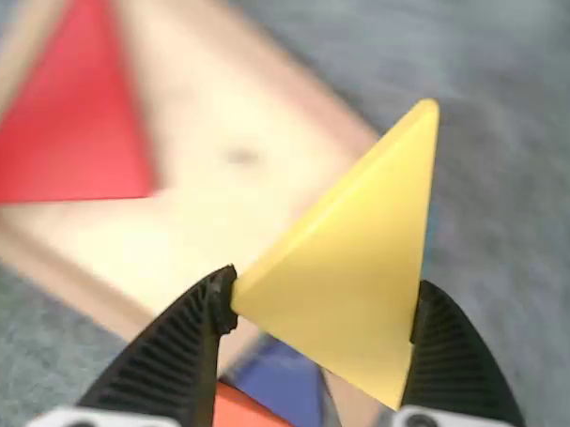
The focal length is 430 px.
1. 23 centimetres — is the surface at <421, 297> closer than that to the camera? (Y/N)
Y.
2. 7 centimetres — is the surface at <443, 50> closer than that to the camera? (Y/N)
N.
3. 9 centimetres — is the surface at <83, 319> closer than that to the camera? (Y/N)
N.
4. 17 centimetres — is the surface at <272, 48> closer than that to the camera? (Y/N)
Y.
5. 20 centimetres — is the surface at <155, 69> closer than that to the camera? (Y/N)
Y.
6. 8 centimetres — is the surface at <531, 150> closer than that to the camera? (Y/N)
N.
